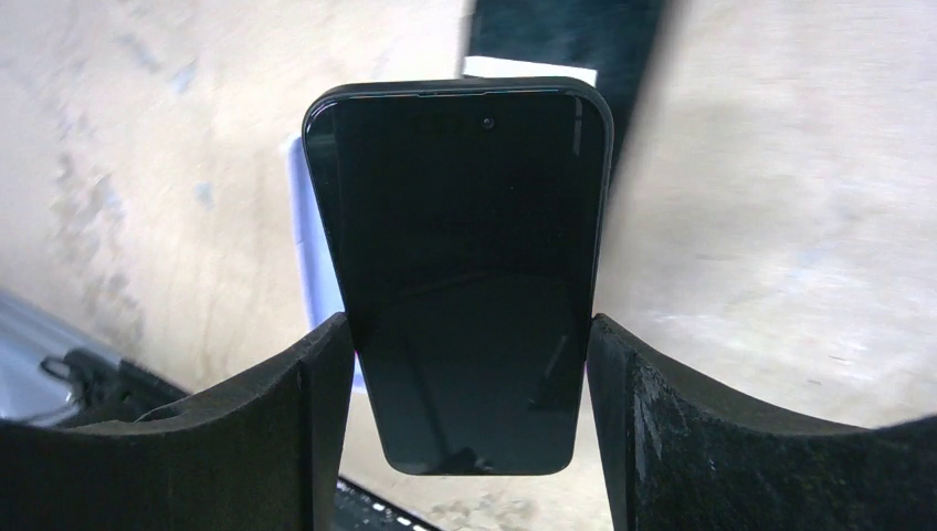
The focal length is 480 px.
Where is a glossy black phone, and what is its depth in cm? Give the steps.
Pixel: (469, 245)
Edges: (337, 278), (595, 275)
Span in pixels = √((595 − 337)² + (278 − 275)²) = 258 px
Real span ≈ 7.0 cm
Distance from the camera = focal length × real span / span in pixels = 480 × 7.0 / 258 = 13.0 cm
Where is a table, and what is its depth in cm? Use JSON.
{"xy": [774, 221], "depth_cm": 18.0}
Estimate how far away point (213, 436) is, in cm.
6.6
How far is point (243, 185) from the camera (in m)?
0.293
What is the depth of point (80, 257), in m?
0.403
